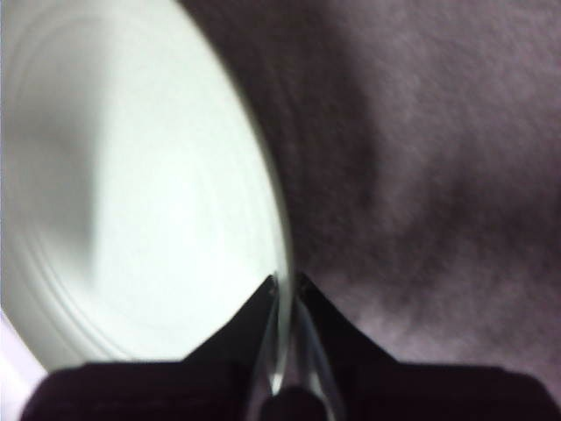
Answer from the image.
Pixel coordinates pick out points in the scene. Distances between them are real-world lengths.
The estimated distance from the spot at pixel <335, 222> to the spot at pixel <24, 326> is 172mm.
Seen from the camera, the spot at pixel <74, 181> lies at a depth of 175mm.
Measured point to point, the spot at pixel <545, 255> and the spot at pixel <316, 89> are 79mm apart.
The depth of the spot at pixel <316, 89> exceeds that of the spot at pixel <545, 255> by 21mm.
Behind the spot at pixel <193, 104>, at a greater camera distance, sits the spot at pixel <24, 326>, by 62mm.
